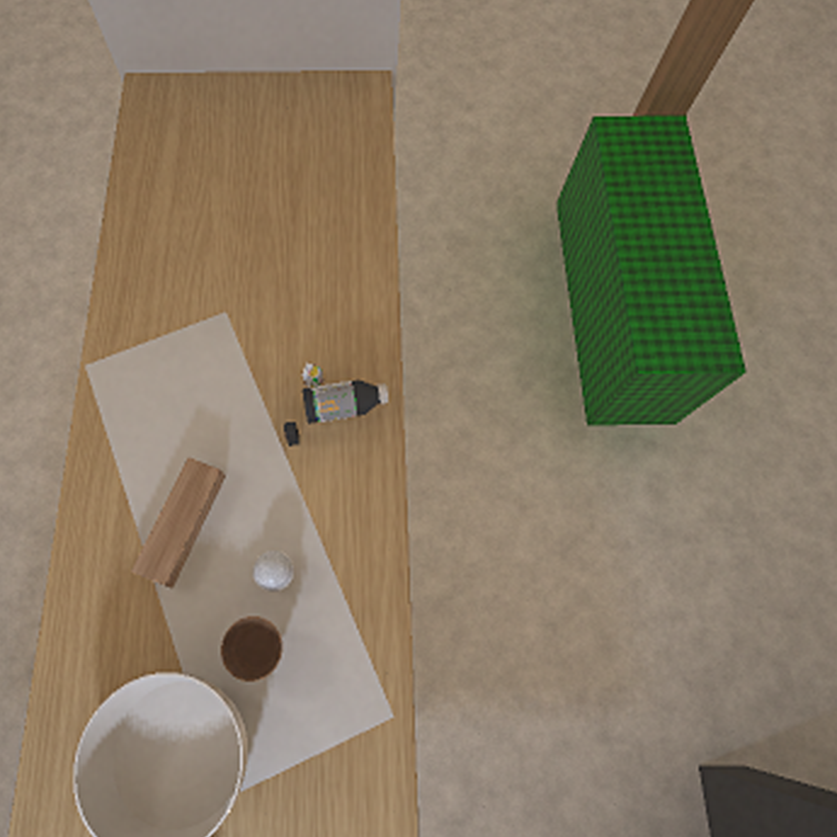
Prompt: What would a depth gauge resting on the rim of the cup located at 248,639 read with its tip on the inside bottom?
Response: About 6.2cm.

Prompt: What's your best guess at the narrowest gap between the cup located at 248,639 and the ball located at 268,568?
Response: About 4.0cm.

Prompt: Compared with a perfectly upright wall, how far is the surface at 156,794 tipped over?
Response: About 90°.

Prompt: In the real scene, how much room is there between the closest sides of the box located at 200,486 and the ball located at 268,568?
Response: About 10.1cm.

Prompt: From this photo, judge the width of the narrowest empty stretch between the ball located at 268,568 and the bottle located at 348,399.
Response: About 19.6cm.

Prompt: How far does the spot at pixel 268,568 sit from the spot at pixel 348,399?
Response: About 27.2cm.

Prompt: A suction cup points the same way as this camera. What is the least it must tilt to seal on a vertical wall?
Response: About 70°.

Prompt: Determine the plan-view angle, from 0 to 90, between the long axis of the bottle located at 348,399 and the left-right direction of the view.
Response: About 11°.

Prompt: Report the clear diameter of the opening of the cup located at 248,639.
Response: About 7.7cm.

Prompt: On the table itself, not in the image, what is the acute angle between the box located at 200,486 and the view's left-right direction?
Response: About 70°.

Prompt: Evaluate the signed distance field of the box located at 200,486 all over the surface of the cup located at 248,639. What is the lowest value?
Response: About 11.3cm.

